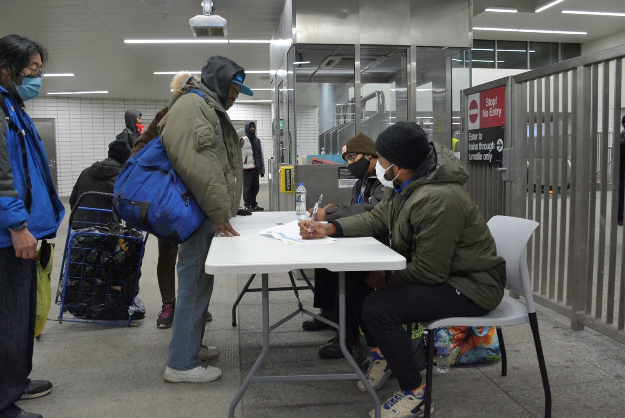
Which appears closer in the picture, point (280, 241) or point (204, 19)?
point (280, 241)

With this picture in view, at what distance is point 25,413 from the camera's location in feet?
6.78

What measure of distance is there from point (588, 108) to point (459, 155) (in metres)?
1.50

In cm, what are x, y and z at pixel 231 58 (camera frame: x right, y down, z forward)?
(-151, -279, 927)

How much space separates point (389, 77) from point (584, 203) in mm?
2827

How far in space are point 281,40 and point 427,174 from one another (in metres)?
4.30

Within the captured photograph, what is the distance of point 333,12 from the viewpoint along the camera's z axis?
191 inches

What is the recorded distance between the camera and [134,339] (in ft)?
10.2

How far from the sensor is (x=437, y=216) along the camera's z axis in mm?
1909

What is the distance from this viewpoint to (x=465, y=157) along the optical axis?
4.24 meters

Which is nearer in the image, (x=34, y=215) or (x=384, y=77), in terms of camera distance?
(x=34, y=215)

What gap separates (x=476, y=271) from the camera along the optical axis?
2.01 metres

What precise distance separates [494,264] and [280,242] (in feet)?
2.91

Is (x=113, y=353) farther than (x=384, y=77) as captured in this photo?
No

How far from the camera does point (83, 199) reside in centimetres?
359

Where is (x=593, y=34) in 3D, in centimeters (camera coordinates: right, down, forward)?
(609, -377, 1082)

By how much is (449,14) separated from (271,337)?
150 inches

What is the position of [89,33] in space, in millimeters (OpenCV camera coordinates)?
(-3297, -2583, 7371)

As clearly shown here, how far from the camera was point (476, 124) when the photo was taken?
4.07 meters

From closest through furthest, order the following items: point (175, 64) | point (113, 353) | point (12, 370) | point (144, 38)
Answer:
point (12, 370), point (113, 353), point (144, 38), point (175, 64)

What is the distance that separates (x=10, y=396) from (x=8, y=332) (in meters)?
0.25

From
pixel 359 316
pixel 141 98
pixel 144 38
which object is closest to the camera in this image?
pixel 359 316

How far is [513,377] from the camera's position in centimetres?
246
